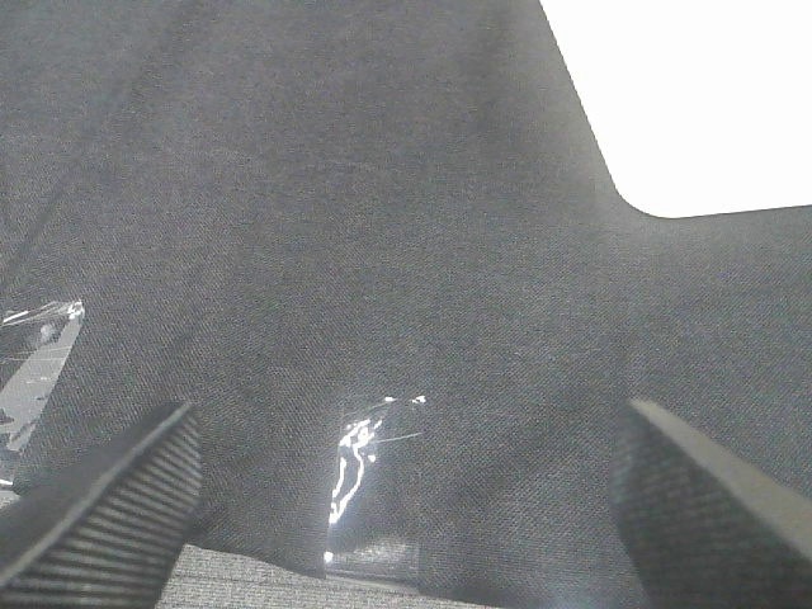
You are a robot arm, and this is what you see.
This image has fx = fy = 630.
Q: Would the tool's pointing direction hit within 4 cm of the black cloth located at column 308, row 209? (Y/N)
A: N
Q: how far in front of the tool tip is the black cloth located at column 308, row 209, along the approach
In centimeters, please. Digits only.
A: 31.4
